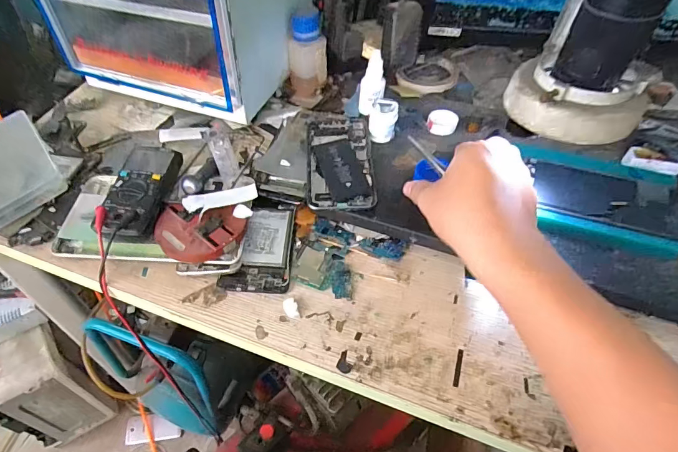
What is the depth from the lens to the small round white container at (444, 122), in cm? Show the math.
Edge pixels: (426, 122), (458, 122)
True span parallel to the image plane ≈ 4.0 cm
Span in the image = 458 - 426 = 32 px
Focal length ≈ 410 px
Distance = focal length × true span / span in the image = 410 × 4.0 / 32 = 51.2 cm
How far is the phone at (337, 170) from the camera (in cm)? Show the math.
Edge pixels: (342, 119), (342, 210)
True span parallel to the image plane ≈ 10.7 cm
Span in the image = 210 - 119 = 91 px
Distance = focal length × true span / span in the image = 410 × 10.7 / 91 = 48.2 cm
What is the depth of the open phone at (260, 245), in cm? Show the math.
Edge pixels: (255, 207), (255, 293)
True span parallel to the image plane ≈ 9.4 cm
Span in the image = 293 - 207 = 86 px
Distance = focal length × true span / span in the image = 410 × 9.4 / 86 = 44.8 cm
